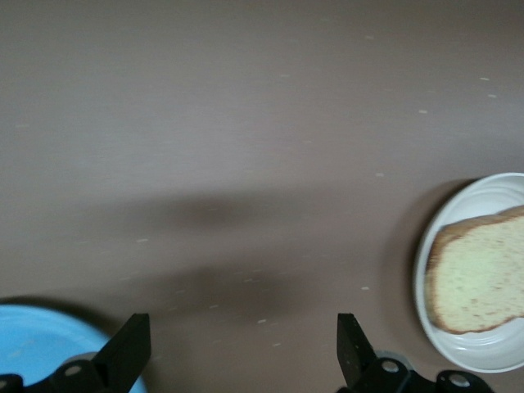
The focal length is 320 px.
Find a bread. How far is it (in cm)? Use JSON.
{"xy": [473, 288], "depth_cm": 31.2}
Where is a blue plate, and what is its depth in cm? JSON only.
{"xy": [41, 337], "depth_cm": 23.6}
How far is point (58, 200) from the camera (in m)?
0.24
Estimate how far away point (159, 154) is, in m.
0.26
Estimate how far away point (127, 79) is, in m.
0.25
